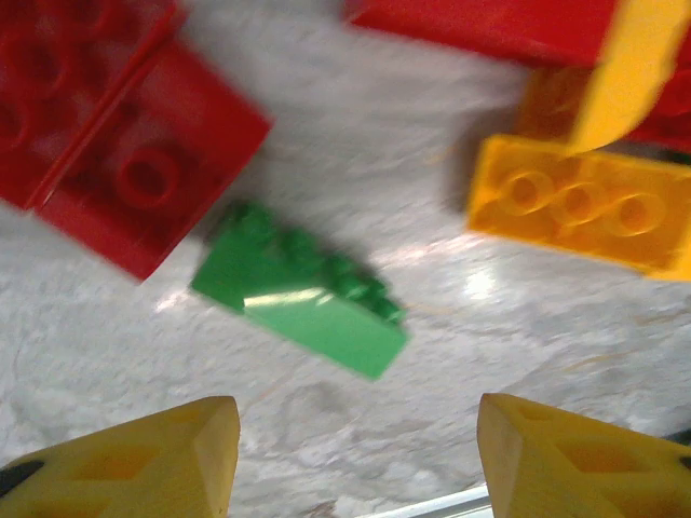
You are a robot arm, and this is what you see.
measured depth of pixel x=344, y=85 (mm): 127
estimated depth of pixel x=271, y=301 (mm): 115
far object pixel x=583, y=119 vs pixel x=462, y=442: pixel x=462, y=442
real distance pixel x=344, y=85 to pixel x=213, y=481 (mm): 108
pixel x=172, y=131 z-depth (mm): 105
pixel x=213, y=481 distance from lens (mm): 79
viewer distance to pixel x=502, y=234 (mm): 137
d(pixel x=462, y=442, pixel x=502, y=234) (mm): 112
